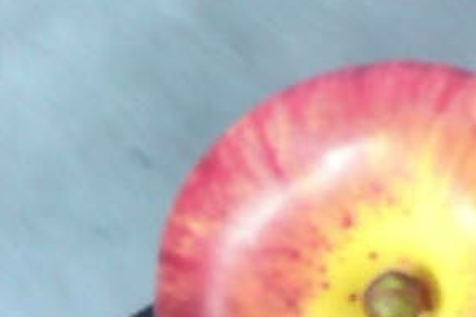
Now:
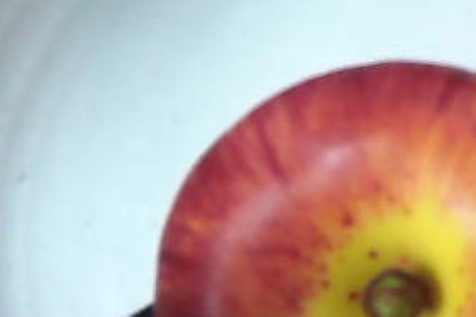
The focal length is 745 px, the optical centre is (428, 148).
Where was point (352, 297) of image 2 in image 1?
moved
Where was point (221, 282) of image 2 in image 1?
moved
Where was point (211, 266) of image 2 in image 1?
moved
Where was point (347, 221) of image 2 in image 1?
moved
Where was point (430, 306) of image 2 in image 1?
moved
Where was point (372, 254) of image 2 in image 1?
moved
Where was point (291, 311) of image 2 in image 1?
moved
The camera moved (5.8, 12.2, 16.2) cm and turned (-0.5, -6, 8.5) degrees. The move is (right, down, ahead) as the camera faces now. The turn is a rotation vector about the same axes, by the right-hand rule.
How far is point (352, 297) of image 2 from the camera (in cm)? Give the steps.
In image 1: it moved, so can't triangulate
Depth by eye: about 8.8 cm
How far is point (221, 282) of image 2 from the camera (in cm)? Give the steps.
In image 1: it moved, so can't triangulate
Depth by eye: about 9.0 cm
